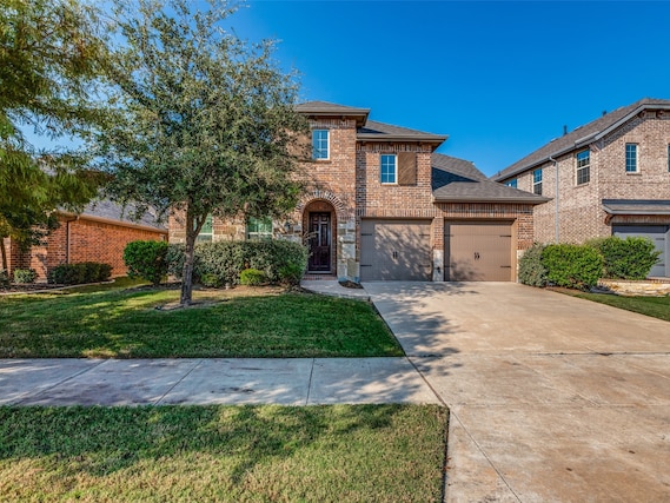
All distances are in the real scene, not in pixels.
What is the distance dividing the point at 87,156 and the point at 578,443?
21.6 feet

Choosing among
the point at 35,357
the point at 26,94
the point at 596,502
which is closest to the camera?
the point at 596,502

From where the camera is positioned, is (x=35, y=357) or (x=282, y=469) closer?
(x=282, y=469)

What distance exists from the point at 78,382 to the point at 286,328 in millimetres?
3050

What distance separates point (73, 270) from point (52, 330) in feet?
26.2

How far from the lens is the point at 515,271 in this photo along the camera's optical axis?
43.1 feet

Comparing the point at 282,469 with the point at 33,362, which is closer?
the point at 282,469

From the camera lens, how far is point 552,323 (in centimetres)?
710

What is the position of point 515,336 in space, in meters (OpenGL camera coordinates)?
(3.07, -1.45, -6.26)

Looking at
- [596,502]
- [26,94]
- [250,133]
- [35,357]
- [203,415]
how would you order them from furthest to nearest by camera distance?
[250,133], [35,357], [26,94], [203,415], [596,502]

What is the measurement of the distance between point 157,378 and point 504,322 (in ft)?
20.3

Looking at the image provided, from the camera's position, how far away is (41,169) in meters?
4.12

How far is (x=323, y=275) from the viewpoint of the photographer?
12.8 metres

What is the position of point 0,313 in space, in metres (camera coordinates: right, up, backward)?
(-6.74, -1.25, -7.08)

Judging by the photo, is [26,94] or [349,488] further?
[26,94]

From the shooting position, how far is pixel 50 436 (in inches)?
108

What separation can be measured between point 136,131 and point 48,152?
2196 mm

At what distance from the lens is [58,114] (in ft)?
14.5

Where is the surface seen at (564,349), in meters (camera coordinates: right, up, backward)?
(3.48, -1.48, -5.59)

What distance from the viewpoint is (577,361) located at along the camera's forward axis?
5035mm

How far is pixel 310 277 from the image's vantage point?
12395 millimetres

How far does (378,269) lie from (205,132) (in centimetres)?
815

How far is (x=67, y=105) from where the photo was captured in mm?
4475
